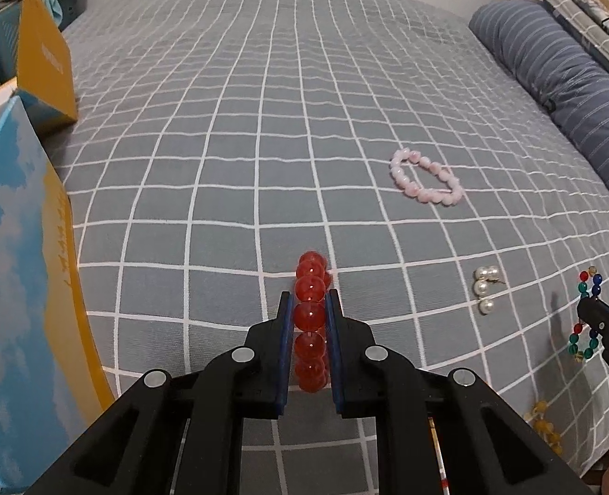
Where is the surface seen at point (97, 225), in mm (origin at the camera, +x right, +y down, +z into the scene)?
(-165, -16, 183)

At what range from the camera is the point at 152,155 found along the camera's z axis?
0.745ft

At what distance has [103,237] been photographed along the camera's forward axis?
17.8 centimetres

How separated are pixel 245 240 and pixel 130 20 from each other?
33.09 inches

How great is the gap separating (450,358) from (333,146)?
0.687 feet

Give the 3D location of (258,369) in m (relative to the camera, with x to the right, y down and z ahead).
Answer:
(-0.013, 0.034, 0.074)

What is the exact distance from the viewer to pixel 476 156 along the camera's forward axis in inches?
11.32

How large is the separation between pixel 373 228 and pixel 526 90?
811 mm

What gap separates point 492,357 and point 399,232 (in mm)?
122

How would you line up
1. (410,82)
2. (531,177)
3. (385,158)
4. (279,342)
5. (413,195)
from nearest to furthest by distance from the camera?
(279,342) → (413,195) → (385,158) → (531,177) → (410,82)

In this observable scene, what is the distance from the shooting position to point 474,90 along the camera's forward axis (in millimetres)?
438

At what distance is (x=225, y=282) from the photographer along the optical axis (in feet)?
0.579

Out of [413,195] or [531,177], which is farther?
[531,177]

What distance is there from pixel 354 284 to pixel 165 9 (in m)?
0.874

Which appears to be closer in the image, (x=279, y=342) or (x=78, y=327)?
(x=279, y=342)

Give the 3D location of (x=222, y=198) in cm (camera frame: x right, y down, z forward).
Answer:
(-6.3, -3.7, 21.1)

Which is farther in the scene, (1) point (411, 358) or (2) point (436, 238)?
(2) point (436, 238)

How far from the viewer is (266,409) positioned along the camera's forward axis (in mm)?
63

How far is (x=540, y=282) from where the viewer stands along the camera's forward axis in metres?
0.201

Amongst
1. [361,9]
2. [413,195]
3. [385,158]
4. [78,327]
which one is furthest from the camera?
[361,9]

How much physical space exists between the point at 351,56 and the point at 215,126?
1.064 feet

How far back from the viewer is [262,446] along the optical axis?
0.130 metres

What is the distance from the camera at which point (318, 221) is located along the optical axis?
0.685 ft
